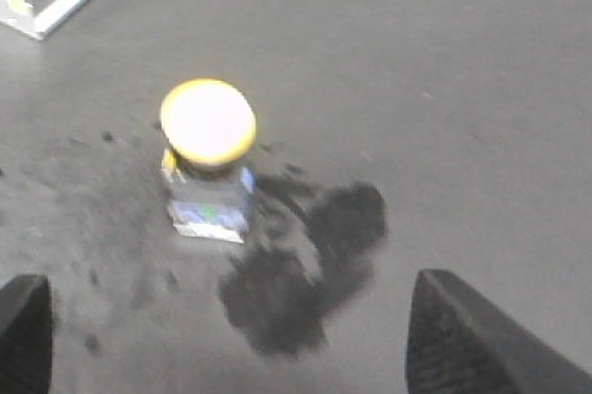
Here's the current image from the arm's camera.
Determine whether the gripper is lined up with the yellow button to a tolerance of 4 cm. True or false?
True.
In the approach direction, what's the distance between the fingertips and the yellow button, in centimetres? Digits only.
18.9
